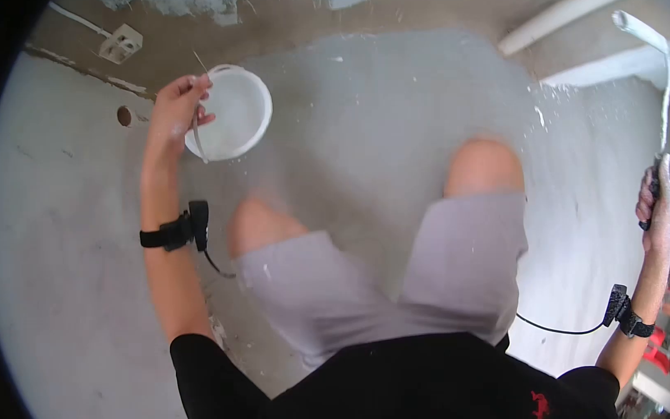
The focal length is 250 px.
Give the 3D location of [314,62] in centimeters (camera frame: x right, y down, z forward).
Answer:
(-7.9, -46.8, 70.9)

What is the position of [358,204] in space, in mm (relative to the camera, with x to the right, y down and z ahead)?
(70, -15, 747)

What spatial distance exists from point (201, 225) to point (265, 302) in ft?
0.565

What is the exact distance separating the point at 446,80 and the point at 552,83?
22.73 inches

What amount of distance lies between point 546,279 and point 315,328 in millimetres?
1057

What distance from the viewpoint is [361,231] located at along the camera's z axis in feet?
2.418

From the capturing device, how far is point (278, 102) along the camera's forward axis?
2.381 ft

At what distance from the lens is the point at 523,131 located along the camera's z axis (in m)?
0.742

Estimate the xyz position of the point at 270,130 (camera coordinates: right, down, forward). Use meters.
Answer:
(-0.201, -0.241, 0.736)

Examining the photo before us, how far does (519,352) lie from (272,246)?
3.950ft

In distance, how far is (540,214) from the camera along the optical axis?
0.776 metres

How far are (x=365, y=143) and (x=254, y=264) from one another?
1.651 feet

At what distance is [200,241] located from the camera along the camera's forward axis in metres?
0.325

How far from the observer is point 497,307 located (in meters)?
0.295

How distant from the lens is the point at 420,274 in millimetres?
387

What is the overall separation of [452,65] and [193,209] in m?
0.891

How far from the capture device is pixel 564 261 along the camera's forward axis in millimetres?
795

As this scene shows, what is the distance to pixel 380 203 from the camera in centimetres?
75.0
